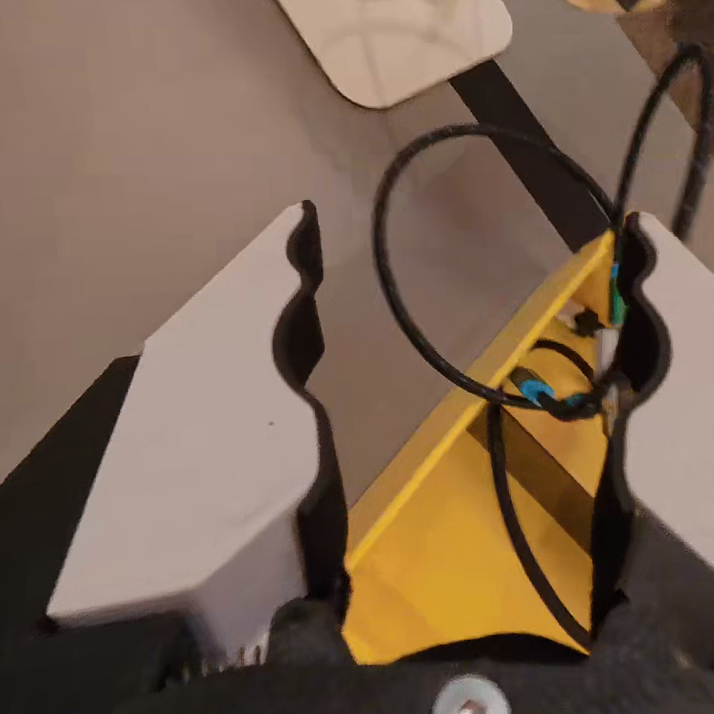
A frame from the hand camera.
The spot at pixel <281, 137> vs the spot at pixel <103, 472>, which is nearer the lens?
The spot at pixel <103, 472>

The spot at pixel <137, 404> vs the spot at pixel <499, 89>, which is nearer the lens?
The spot at pixel <137, 404>

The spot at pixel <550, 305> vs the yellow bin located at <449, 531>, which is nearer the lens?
The spot at pixel <550, 305>

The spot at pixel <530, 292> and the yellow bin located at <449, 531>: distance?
17.4cm

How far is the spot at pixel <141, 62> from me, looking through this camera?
40.1cm

